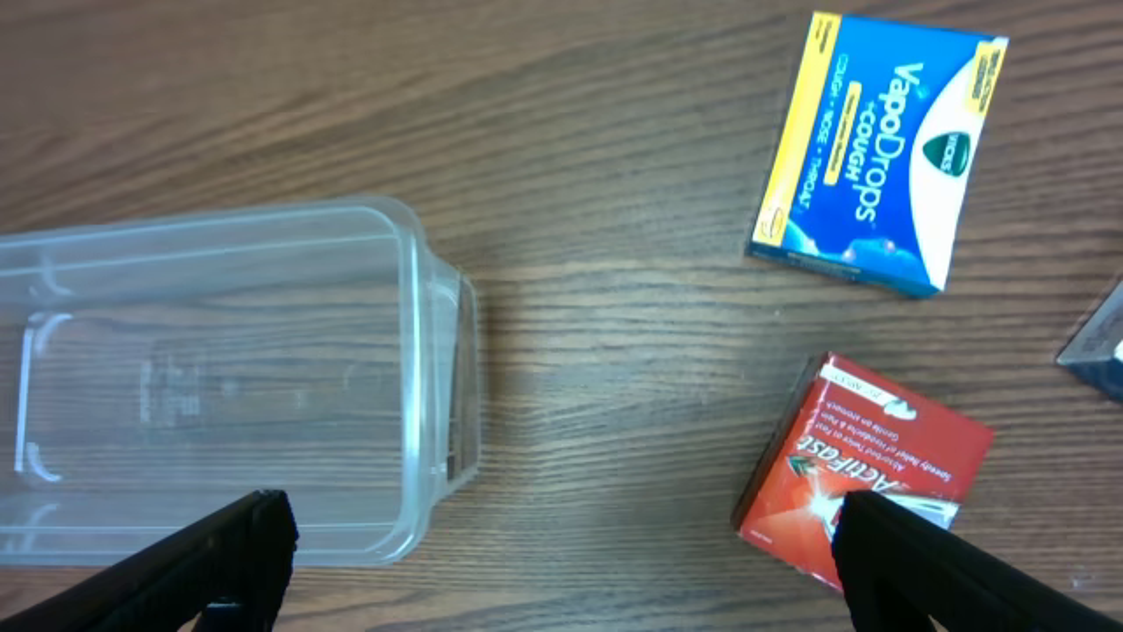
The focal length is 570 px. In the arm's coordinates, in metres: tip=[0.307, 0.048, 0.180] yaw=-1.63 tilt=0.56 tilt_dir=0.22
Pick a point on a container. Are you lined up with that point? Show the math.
Container: pixel (239, 343)
Going straight down, the gripper lands at: (623, 425)
Gap right in the image ≈ -0.222 m
Gap up in the image ≈ 0.041 m
Image right, in the arm's axes = (cos(yaw), sin(yaw)) = (cos(-1.63), sin(-1.63)) = (-0.059, -0.998)
Image up, in the arm's axes = (-sin(yaw), cos(yaw)) = (0.998, -0.059)
Move = gap right · image right + gap up · image up = -0.222 · (-0.059, -0.998) + 0.041 · (0.998, -0.059) = (0.054, 0.219) m
Goal = tip + move = (0.307, 0.048) + (0.054, 0.219) = (0.361, 0.267) m
Distance to move = √(0.054² + 0.219²) = 0.226 m
Lined up (within 0.02 m)? 0.226 ≥ 0.02, so no
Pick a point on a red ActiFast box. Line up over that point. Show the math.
Red ActiFast box: pixel (867, 438)
Going straight down, the gripper lands at: (623, 425)
Gap right in the image ≈ 0.103 m
Gap up in the image ≈ 0.000 m
Image right, in the arm's axes = (cos(yaw), sin(yaw)) = (cos(-1.63), sin(-1.63)) = (-0.059, -0.998)
Image up, in the arm's axes = (-sin(yaw), cos(yaw)) = (0.998, -0.059)
Move = gap right · image right + gap up · image up = 0.103 · (-0.059, -0.998) + 0.000 · (0.998, -0.059) = (-0.006, -0.103) m
Goal = tip + move = (0.307, 0.048) + (-0.006, -0.103) = (0.301, -0.055) m
Distance to move = √((-0.006)² + (-0.103)²) = 0.103 m
Lined up to begin with (within 0.02 m)? 0.103 ≥ 0.02, so no
